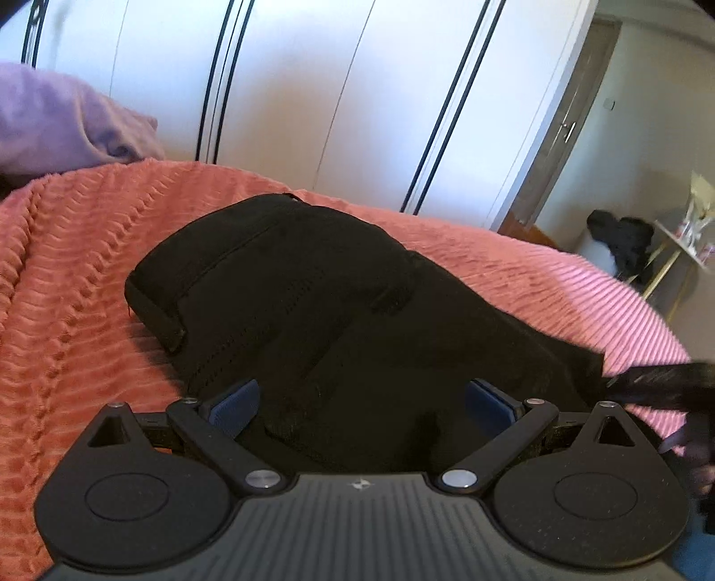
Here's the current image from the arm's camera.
<question>Which has the larger distance to the camera, the pink ribbed bedspread @ (76, 286) or the spot at (241, 477)?</question>
<answer>the pink ribbed bedspread @ (76, 286)</answer>
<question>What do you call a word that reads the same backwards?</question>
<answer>A palindrome.</answer>
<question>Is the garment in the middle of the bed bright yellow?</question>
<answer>No, it's black or very dark.</answer>
<question>depth from camera for the spot at (447, 110)</question>
<answer>111.4 centimetres</answer>
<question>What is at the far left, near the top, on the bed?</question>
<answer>It is a bunched-up piece of light purple fabric.</answer>
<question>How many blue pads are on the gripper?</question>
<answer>Two blue pads.</answer>
